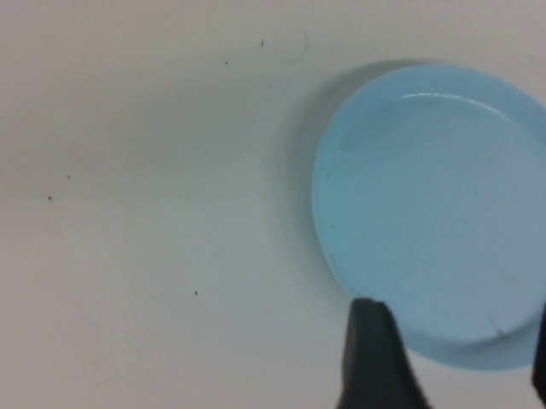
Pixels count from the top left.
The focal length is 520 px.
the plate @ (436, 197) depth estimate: 31.6 cm.
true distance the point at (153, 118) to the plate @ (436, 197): 17.6 cm.
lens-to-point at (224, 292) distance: 27.4 cm.
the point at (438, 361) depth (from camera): 28.0 cm.
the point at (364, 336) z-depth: 9.4 cm.
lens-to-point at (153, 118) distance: 30.8 cm.
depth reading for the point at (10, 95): 30.0 cm.
